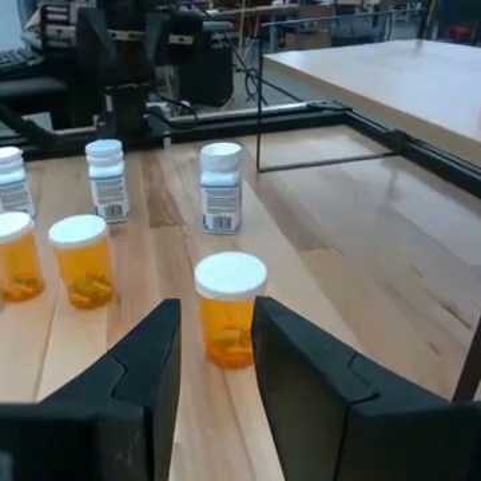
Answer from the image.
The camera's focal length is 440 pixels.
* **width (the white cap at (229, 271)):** 44 mm
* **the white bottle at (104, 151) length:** 92 mm
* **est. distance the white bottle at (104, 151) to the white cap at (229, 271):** 247 mm
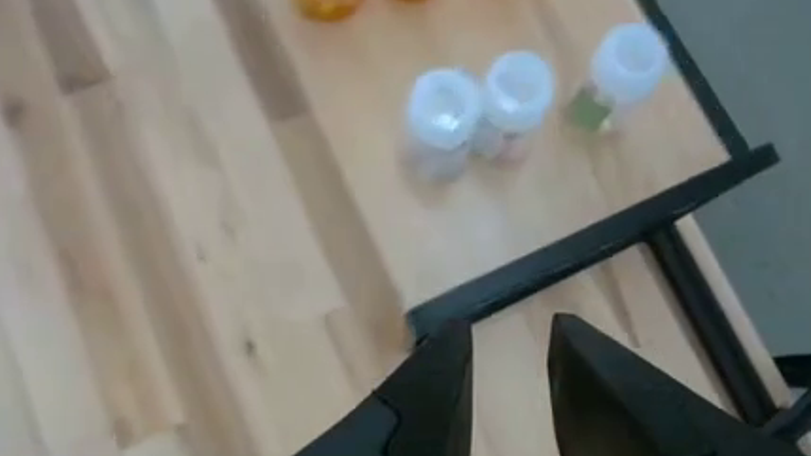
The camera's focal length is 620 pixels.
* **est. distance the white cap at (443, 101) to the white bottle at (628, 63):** 91 mm
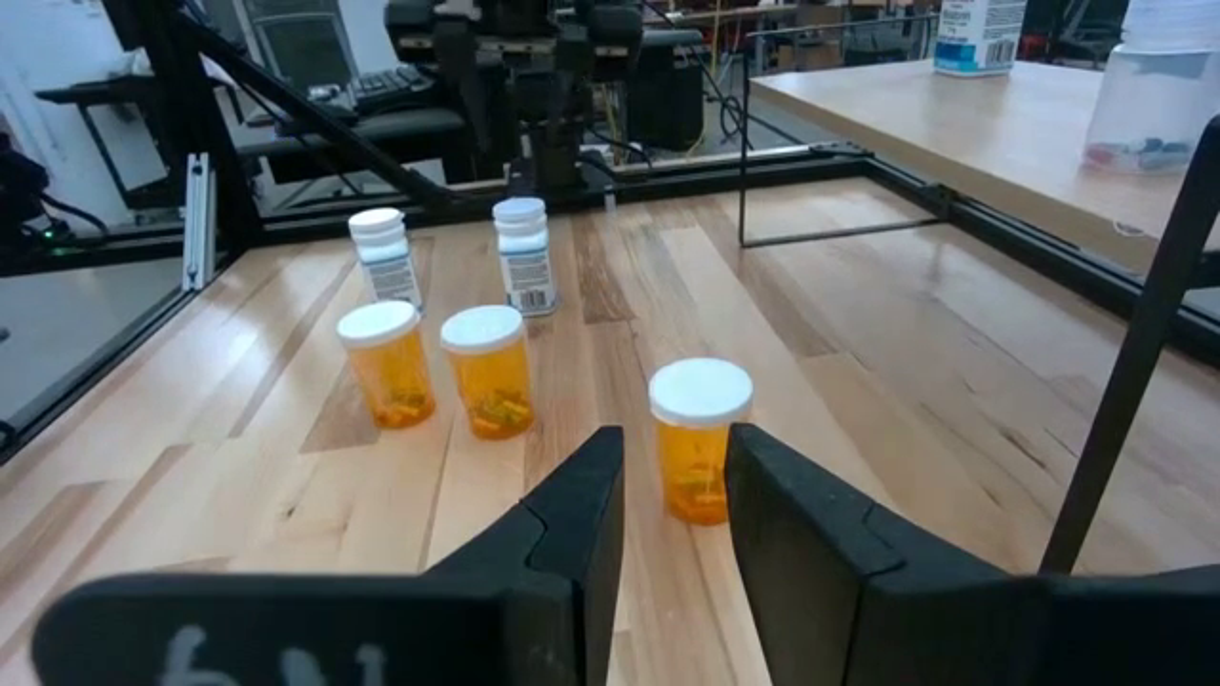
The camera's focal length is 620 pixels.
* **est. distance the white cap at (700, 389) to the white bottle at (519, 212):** 249 mm
